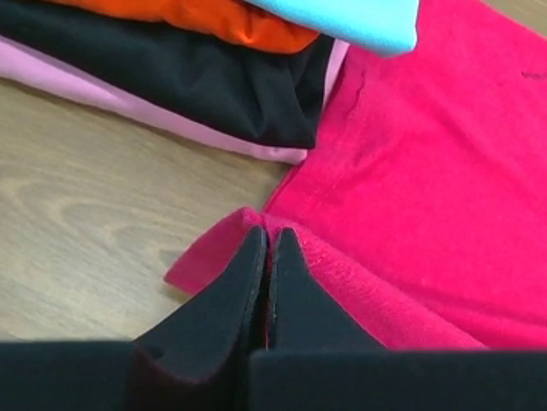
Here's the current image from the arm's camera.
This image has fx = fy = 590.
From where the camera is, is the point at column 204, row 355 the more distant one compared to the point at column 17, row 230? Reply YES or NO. NO
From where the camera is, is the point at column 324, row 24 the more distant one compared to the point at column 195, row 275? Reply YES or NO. NO
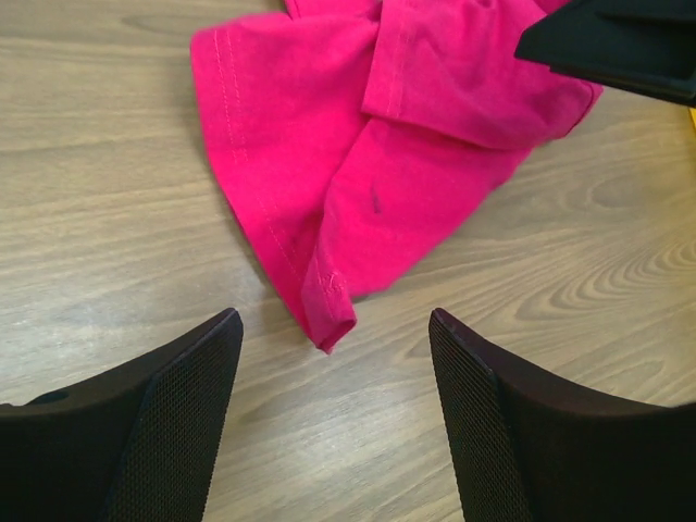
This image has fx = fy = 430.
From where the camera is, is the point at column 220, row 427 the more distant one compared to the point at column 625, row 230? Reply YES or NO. NO
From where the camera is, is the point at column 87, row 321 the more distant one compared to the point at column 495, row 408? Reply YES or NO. YES
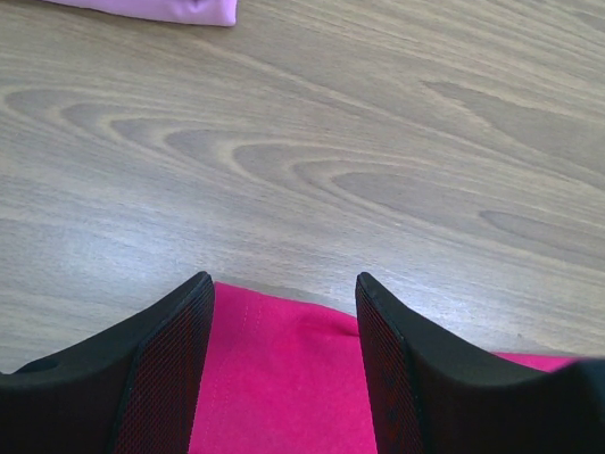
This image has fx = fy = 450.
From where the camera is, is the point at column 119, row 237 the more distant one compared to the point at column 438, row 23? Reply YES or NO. NO
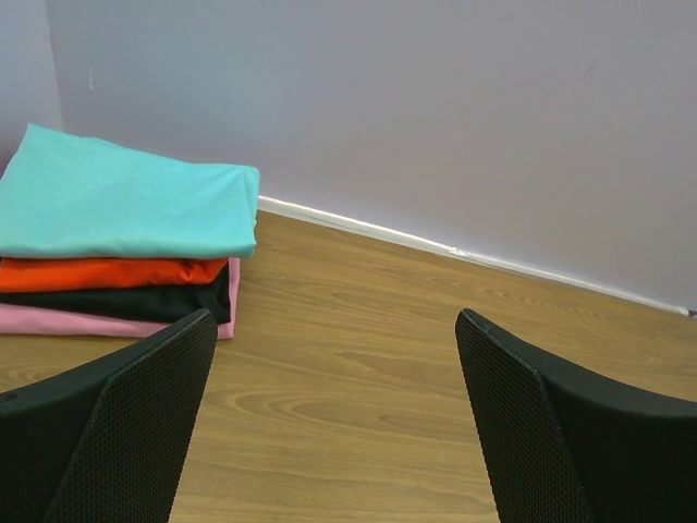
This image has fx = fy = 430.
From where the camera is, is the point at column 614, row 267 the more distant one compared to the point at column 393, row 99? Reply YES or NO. YES
